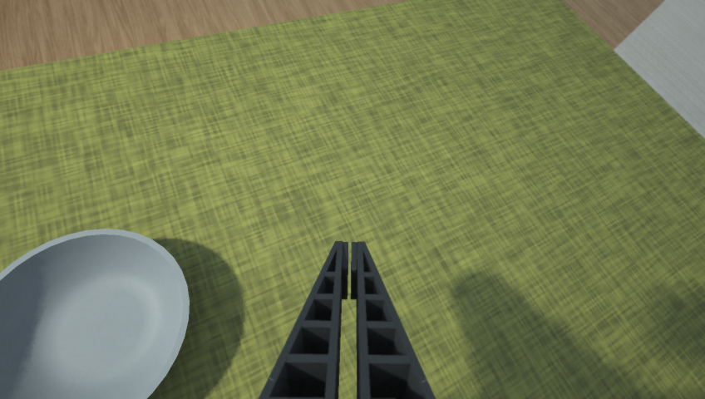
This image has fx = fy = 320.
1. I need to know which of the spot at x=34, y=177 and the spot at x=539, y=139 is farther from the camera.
The spot at x=539, y=139
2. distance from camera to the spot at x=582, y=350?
0.198 m
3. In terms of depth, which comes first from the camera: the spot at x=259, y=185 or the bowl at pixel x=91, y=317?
The bowl at pixel x=91, y=317
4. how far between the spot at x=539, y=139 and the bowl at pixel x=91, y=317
0.327 m
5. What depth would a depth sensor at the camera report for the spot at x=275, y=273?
0.190 m
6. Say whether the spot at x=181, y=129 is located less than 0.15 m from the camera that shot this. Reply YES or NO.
NO
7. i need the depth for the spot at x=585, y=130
0.283 m
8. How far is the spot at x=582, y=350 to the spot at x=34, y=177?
0.349 m
